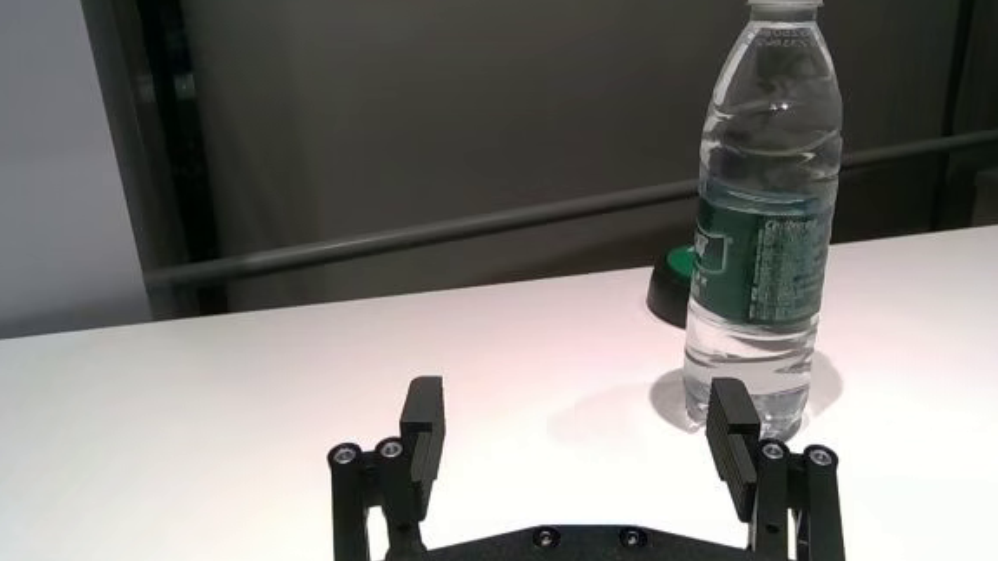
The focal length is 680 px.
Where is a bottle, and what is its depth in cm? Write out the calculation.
Pixel: (773, 143)
Endpoints: (699, 185), (833, 203)
Size in the image = sqrt((833 - 699)^2 + (203 - 185)^2) = 135 px
Real size ≈ 5.6 cm
Depth = focal length * real size / size in the image = 680 * 5.6 / 135 = 28.2 cm
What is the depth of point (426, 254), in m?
0.955
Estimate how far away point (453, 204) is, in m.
0.937
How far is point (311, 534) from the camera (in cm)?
27.6
